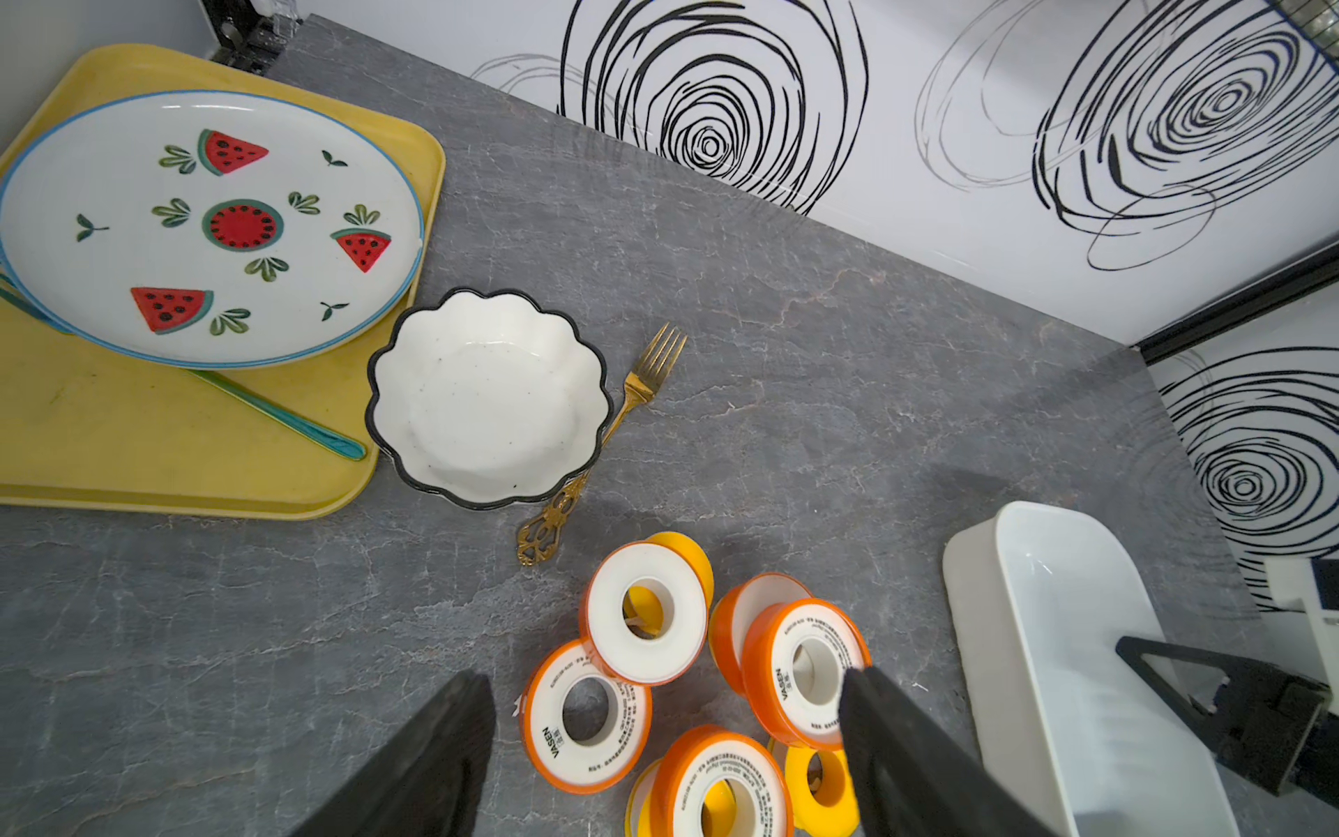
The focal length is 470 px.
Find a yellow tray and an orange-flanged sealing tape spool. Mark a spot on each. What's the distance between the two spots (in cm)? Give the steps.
Yellow tray: at (118, 434), depth ≈ 24.8 cm
Orange-flanged sealing tape spool: at (588, 765), depth ≈ 24.8 cm
Difference across the image ≈ 29.9 cm
Depth difference = 24.8 - 24.8 = 0.0 cm
Straight-line distance = sqrt(difference across the image^2 + depth difference^2) = sqrt(29.9^2 + 0.0^2) = 29.9 cm
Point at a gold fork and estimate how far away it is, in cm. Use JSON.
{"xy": [537, 536], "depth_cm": 30.1}
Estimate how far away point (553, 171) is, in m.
0.44
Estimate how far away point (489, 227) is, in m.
0.39
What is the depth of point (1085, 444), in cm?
56.3
